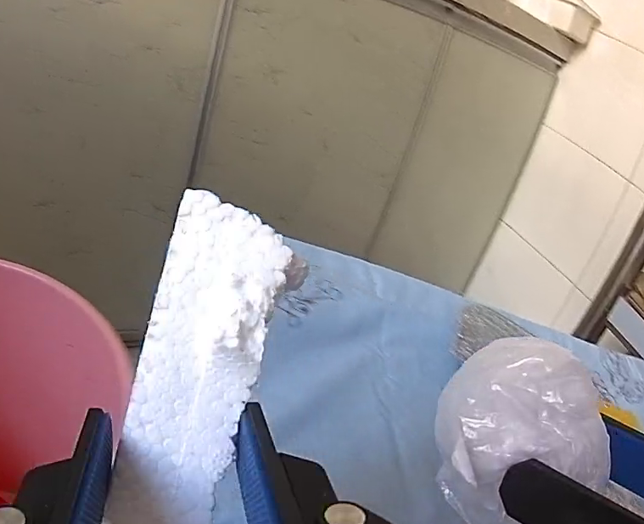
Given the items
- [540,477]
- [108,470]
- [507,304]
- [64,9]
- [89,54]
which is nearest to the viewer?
[108,470]

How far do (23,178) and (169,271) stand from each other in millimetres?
617

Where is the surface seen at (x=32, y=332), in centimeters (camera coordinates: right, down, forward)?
(-17.3, 4.3, 27.9)

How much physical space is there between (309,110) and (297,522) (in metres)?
0.752

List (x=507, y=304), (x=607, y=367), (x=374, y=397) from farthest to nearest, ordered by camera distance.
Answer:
(x=507, y=304) → (x=607, y=367) → (x=374, y=397)

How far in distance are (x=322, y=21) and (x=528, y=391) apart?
688 mm

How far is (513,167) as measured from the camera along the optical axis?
3.675ft

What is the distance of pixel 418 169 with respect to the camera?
0.968 m

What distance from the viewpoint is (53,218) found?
66.1 centimetres

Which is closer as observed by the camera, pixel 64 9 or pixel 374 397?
pixel 374 397

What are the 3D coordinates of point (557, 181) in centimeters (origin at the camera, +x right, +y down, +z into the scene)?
(53.2, -17.7, 107.1)

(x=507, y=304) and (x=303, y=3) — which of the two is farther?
(x=507, y=304)

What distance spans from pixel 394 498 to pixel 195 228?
20.1 centimetres

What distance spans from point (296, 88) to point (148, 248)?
13.16 inches

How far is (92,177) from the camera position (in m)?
0.661

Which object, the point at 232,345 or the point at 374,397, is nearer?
the point at 232,345

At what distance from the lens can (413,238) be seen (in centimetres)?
107.7

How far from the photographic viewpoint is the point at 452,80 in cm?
88.8

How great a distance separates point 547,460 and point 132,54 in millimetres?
637

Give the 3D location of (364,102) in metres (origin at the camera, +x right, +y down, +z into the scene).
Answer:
(0.078, -0.255, 0.820)

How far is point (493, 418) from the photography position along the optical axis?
131mm

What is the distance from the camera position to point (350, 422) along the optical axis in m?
0.288

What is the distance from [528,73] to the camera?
979mm
